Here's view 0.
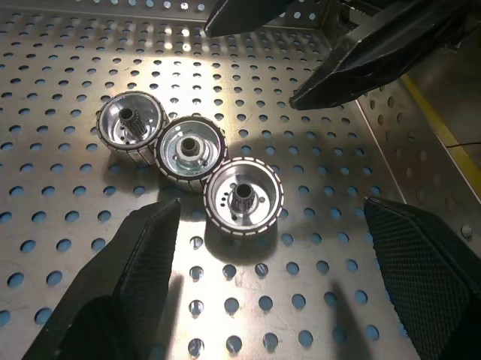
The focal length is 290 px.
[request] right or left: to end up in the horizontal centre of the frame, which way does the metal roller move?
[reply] right
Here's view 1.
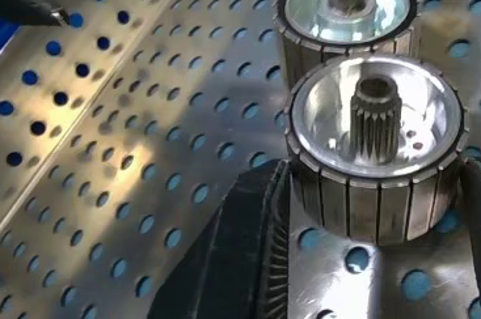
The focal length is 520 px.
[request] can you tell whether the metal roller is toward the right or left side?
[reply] right
